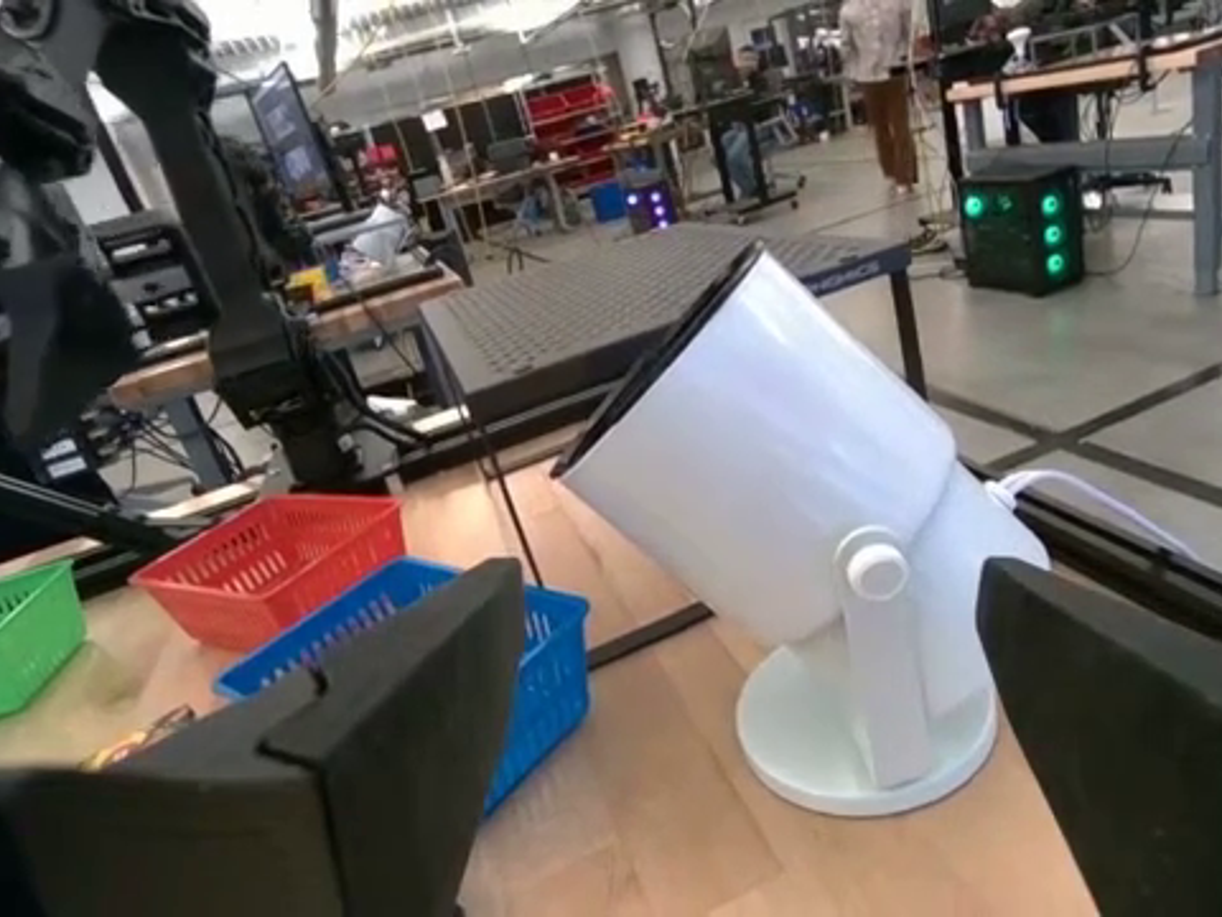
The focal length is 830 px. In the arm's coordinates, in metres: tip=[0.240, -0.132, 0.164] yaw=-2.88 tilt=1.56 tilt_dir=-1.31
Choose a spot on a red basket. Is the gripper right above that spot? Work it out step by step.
Red basket: at (322, 561)
Spot straight below the gripper: below the image
Offset right in the image ≈ -0.258 m
Offset up in the image ≈ 0.331 m
Image right, in the arm's axes = (cos(yaw), sin(yaw)) = (cos(-2.88), sin(-2.88)) = (-0.966, -0.259)
Image up, in the arm's axes = (-sin(yaw), cos(yaw)) = (0.259, -0.966)
Move = offset right * image right + offset up * image up = -0.258 * (-0.966, -0.259) + 0.331 * (0.259, -0.966) = (0.335, -0.253) m
New position = tip + move = (0.240, -0.132) + (0.335, -0.253) = (0.575, -0.385) m
Length of the move = sqrt(0.335^2 + (-0.253)^2) = 0.420 m
Lined up (within 0.02 m)? 0.420 >= 0.02, so no
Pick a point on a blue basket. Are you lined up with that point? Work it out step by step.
Blue basket: at (553, 691)
Spot straight below the gripper: below the image
Offset right in the image ≈ -0.104 m
Offset up in the image ≈ 0.197 m
Image right, in the arm's axes = (cos(yaw), sin(yaw)) = (cos(-2.88), sin(-2.88)) = (-0.966, -0.259)
Image up, in the arm's axes = (-sin(yaw), cos(yaw)) = (0.259, -0.966)
Move = offset right * image right + offset up * image up = -0.104 * (-0.966, -0.259) + 0.197 * (0.259, -0.966) = (0.151, -0.163) m
New position = tip + move = (0.240, -0.132) + (0.151, -0.163) = (0.391, -0.295) m
Length of the move = sqrt(0.151^2 + (-0.163)^2) = 0.222 m
Lined up (within 0.02 m)? 0.222 >= 0.02, so no
